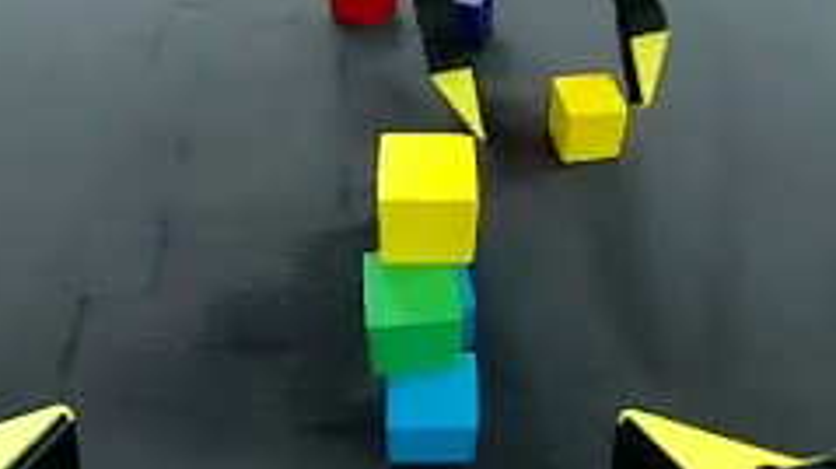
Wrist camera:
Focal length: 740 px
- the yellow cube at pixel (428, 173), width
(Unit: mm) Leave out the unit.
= 30
